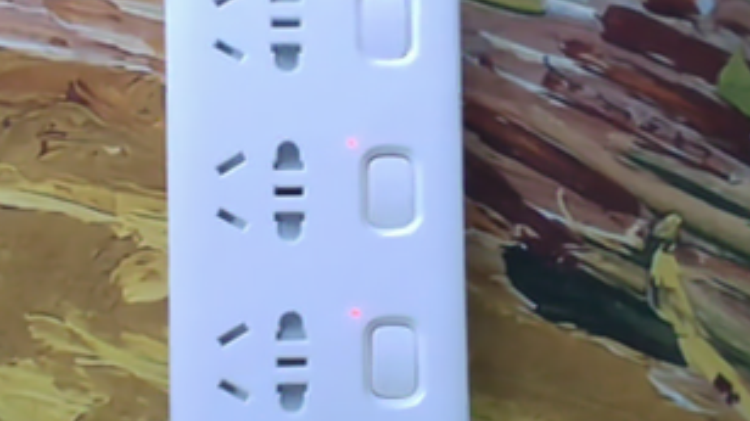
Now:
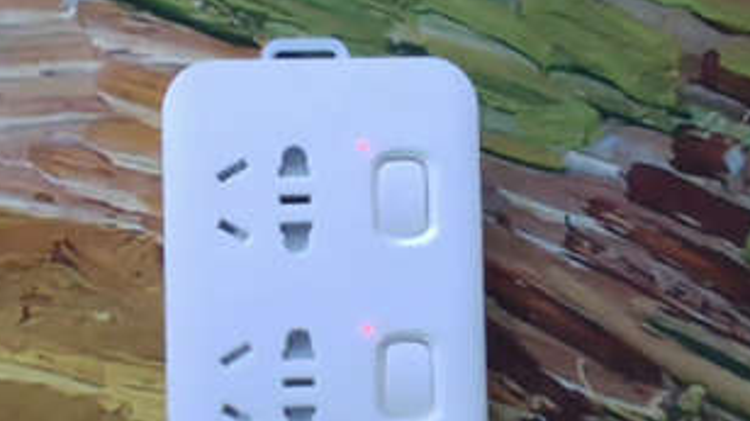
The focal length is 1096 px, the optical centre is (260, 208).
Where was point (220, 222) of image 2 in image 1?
[217, 43]
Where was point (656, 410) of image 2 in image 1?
[633, 237]
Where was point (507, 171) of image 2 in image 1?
[489, 15]
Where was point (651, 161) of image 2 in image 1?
[625, 4]
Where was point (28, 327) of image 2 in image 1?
[46, 160]
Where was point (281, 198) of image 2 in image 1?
[272, 21]
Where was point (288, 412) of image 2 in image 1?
[279, 220]
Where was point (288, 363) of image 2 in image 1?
[279, 174]
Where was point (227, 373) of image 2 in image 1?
[223, 183]
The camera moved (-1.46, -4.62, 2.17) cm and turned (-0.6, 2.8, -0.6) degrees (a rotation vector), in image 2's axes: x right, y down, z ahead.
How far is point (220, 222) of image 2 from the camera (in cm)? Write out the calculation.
In image 1: (217, 43)
Lens distortion: small
With the camera's turn undone = (217, 43) rotated by (0.6, -2.8, 0.6) degrees = (165, 30)
Shift in y = 30 − 222 = -192 px
Pixels from centre = 30 − 208 = -178 px
Depth = (focal length × move down − pixels from centre × move ahead) / shift = (1096 × (-4.62) − (-178) × 2.17) / (-192) = (-5063.52 − (-386.26)) / (-192) = -4677.26 / (-192) = 24.4 cm
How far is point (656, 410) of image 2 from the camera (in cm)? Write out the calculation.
In image 1: (633, 237)
Lens distortion: small
With the camera's turn undone = (633, 237) rotated by (0.6, -2.8, 0.6) degrees = (574, 229)
Shift in y = 229 − 410 = -181 px
Pixels from centre = 229 − 208 = 21 px
Depth = (focal length × move down − pixels from centre × move ahead) / shift = (1096 × (-4.62) − 21 × 2.17) / (-181) = (-5063.52 − 45.57) / (-181) = -5109.09 / (-181) = 28.2 cm
